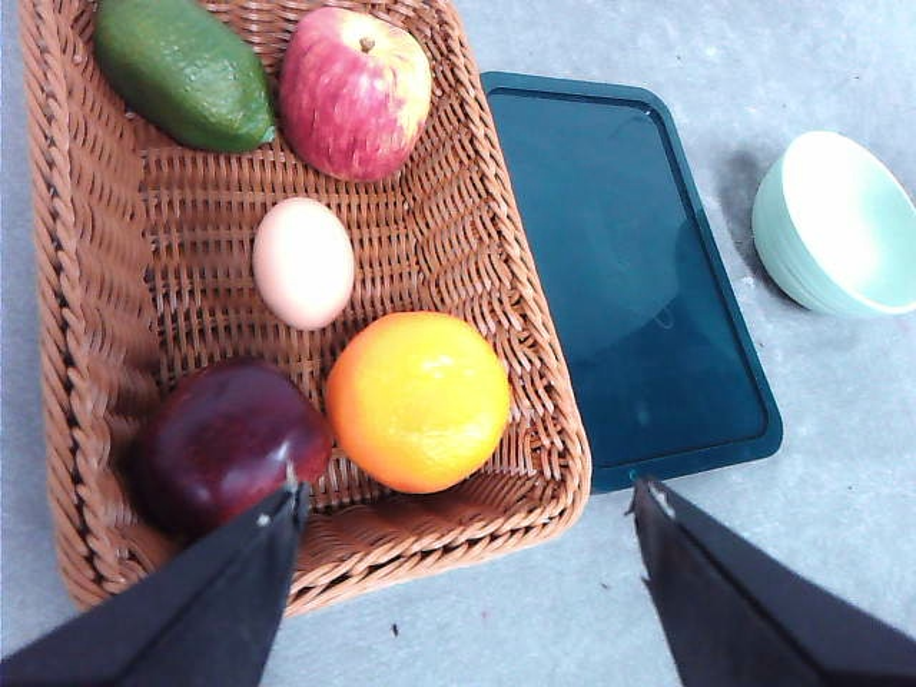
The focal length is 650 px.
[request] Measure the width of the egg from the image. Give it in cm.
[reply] 4.3 cm.
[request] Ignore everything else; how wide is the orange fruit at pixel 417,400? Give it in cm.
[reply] 7.4 cm.
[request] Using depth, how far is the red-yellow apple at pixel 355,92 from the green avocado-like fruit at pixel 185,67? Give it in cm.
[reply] 7.1 cm.
